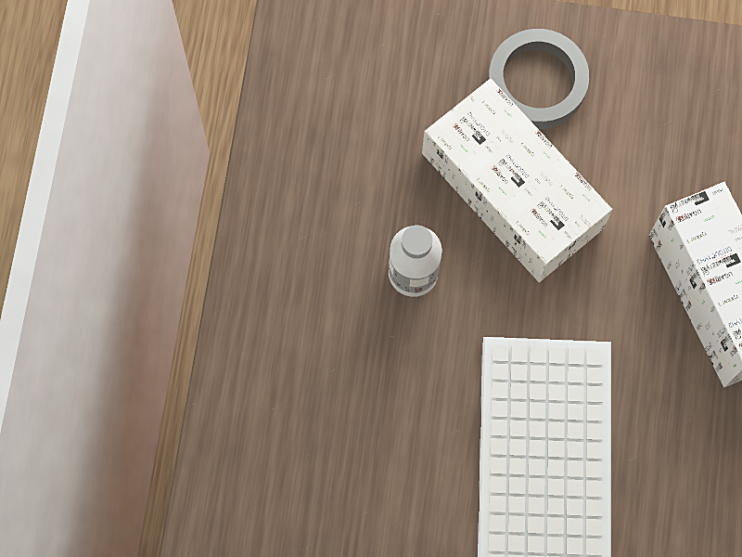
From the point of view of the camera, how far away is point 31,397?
60.09 inches

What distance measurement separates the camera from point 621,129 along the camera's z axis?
1763 mm

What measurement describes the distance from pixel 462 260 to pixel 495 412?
167mm

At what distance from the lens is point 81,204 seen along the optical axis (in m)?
1.623

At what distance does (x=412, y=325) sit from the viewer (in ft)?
5.584

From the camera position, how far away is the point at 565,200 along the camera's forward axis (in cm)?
167.0

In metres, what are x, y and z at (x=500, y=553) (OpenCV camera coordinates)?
(0.126, 0.268, 1.625)

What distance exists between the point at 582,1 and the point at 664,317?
3.127 feet

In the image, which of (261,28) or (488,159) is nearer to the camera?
(488,159)

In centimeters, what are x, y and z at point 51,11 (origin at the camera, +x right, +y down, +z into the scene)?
(-48.5, -40.5, 252.9)

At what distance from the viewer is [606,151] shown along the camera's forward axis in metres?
1.756

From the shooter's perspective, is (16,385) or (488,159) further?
(488,159)

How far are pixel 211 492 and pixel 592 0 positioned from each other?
1199 mm

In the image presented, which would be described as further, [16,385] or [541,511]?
[541,511]

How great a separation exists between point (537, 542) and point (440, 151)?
1.322 ft

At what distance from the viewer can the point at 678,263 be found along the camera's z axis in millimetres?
1668

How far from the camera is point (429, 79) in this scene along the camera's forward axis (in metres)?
1.777
